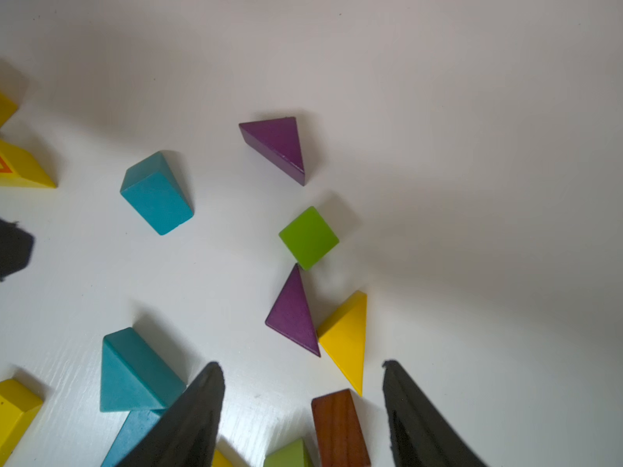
> Compute the depth of the green cube located at x=307, y=236 in camera coordinates. (in cm) Digits only.
18.0
> What's the difference between how far the point at x=522, y=118 is and how far the brown wood-grain block located at x=340, y=429 is from the camera (cm)? Digits only.
5.9
> Could you tell me how far apart the green cube located at x=307, y=236 and the purple triangular wedge located at x=278, y=144 really are (cm)? Digits only.
6.3
